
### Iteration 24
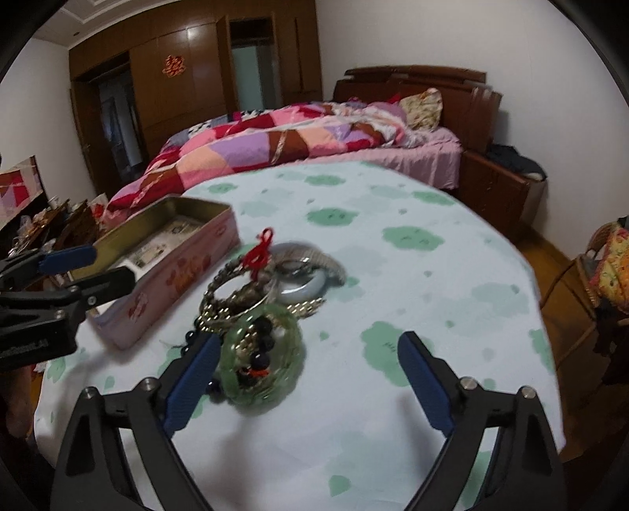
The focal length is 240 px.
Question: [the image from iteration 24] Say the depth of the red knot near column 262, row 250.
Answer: 0.200 meters from the camera.

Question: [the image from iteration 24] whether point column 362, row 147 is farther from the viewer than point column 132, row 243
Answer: yes


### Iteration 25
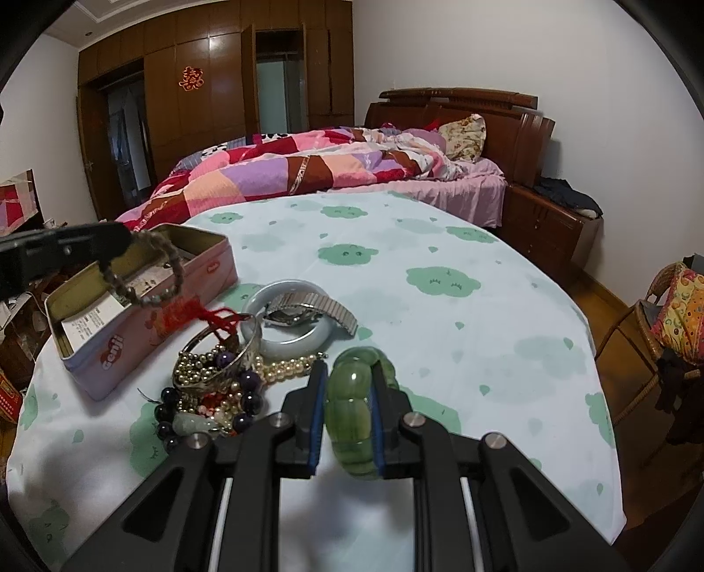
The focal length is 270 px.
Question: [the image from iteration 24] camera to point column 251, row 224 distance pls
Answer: Roughly 0.314 meters from the viewpoint.

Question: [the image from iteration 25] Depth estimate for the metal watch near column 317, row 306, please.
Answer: Approximately 0.196 meters.

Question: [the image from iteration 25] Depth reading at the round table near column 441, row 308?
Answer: Close to 0.215 meters.

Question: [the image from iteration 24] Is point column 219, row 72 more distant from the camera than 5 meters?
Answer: no

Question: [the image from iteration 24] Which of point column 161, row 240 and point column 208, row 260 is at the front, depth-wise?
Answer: That's point column 208, row 260.

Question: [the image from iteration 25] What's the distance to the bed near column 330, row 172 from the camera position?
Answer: About 0.988 meters from the camera.

